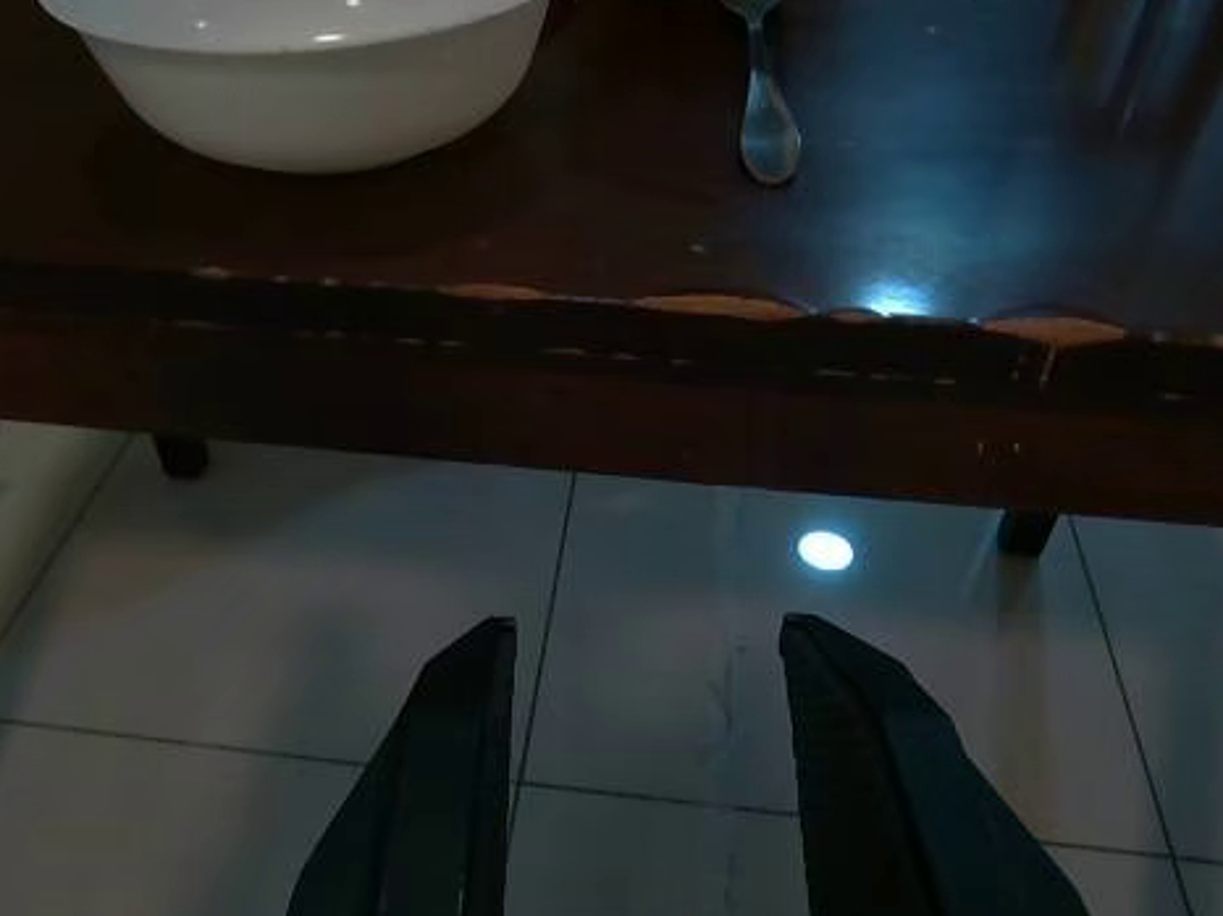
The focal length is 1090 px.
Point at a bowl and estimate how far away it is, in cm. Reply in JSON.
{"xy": [305, 22], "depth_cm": 35.6}
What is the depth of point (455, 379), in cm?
25.8
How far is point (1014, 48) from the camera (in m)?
0.359
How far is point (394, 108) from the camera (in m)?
0.266
